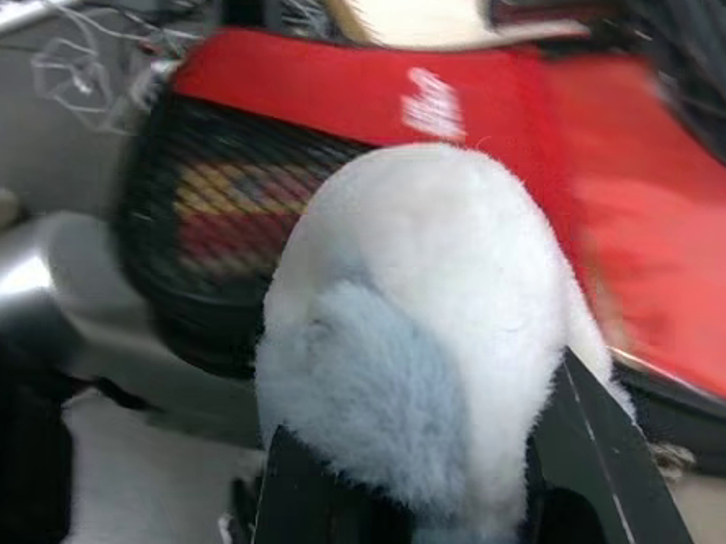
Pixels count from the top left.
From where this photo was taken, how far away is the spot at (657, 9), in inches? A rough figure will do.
Its depth is about 7 inches.
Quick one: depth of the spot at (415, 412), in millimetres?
61 millimetres, roughly.
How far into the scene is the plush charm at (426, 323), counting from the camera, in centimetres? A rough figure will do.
Its depth is about 6 centimetres.
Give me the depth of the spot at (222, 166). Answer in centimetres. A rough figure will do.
I'd say 18 centimetres.
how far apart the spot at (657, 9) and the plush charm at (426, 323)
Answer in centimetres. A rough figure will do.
Roughly 17 centimetres in a straight line.
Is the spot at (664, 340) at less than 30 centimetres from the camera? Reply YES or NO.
YES
